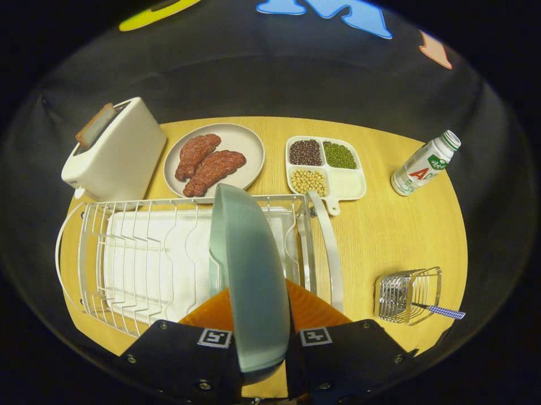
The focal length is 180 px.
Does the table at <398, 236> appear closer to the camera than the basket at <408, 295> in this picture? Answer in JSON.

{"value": false}

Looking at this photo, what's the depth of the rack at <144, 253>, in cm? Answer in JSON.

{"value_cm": 25.4}

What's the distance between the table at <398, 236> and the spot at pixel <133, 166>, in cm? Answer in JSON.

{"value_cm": 51.9}

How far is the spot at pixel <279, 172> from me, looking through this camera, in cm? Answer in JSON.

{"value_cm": 34.9}

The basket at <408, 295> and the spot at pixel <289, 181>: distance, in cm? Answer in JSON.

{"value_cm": 28.7}

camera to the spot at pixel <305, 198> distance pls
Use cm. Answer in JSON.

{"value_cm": 22.6}

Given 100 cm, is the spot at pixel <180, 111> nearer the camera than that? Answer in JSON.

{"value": true}

